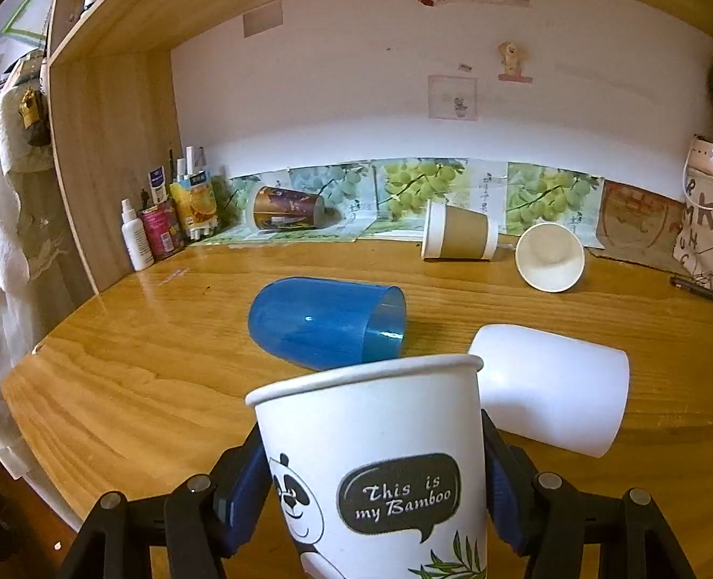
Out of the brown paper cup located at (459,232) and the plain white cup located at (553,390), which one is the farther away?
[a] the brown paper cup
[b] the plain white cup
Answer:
[a] the brown paper cup
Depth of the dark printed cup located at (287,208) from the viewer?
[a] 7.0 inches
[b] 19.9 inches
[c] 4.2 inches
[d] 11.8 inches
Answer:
[b] 19.9 inches
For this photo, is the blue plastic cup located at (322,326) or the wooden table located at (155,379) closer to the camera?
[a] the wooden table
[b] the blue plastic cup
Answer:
[b] the blue plastic cup
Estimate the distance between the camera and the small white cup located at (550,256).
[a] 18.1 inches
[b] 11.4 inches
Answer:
[b] 11.4 inches
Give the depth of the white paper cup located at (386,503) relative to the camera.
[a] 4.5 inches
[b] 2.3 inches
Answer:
[b] 2.3 inches
